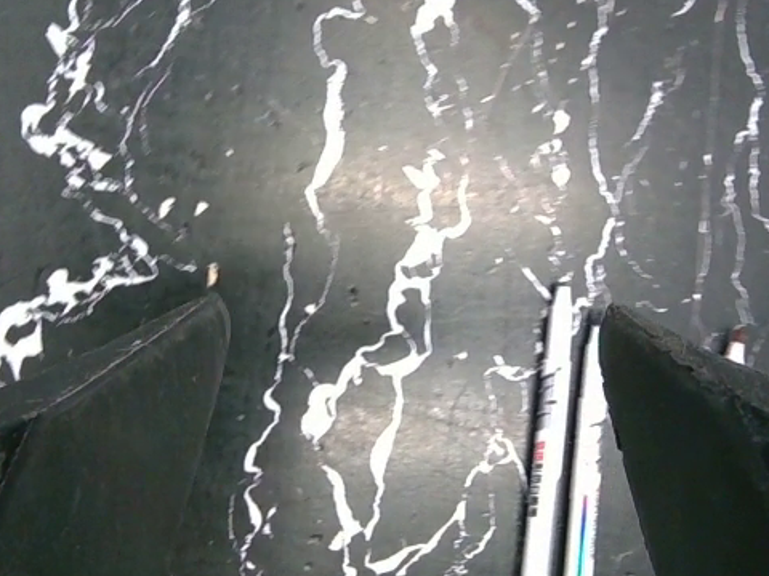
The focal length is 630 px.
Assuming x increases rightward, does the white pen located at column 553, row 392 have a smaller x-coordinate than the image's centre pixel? no
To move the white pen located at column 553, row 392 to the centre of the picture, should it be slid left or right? left
